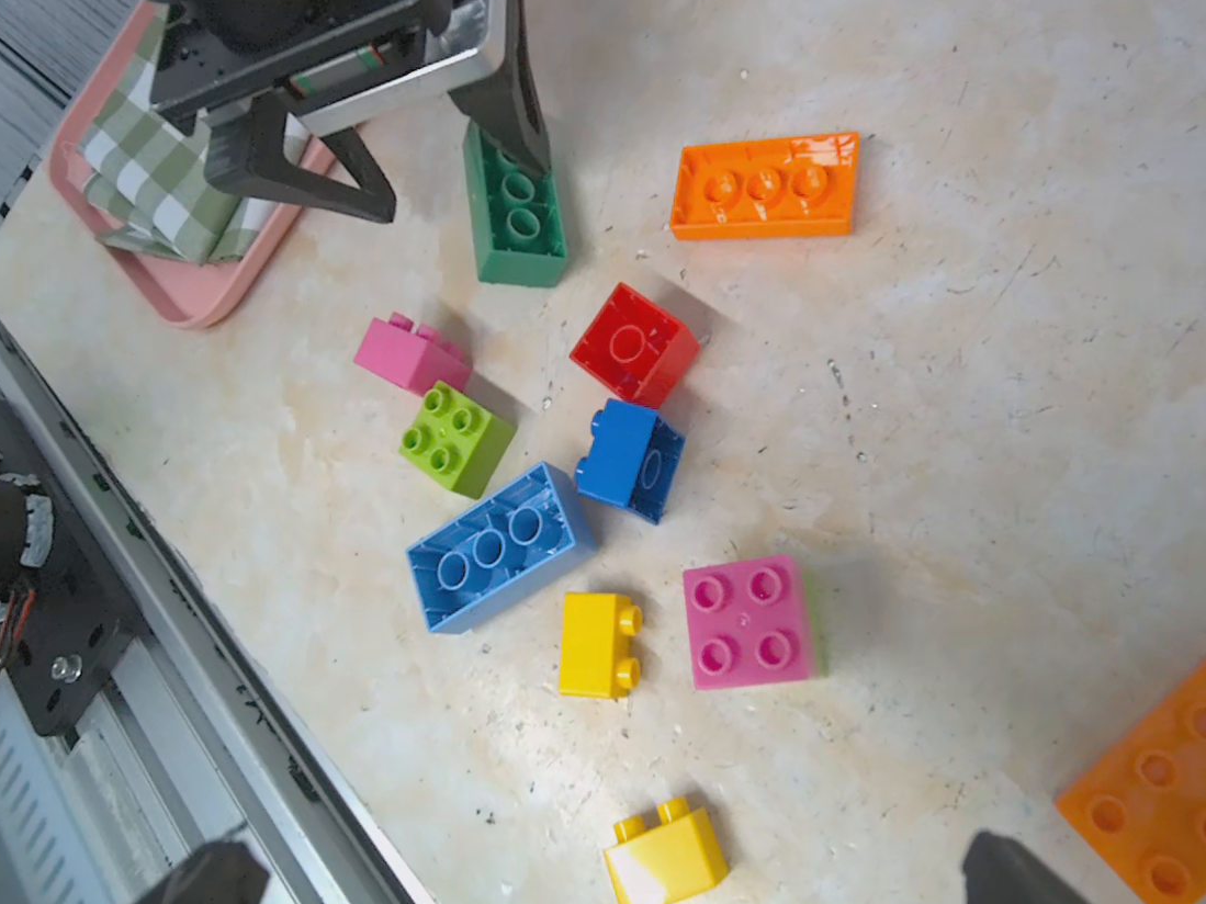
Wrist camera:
Question: Hey, can you tell me if the pink brick near (747, 611) is narrower than 2.7 inches?
Answer: yes

Question: With the small blue brick near (520, 539) as the goal, is the required motion of the pink brick near (747, 611) to the left or to the right in the image?
Answer: left

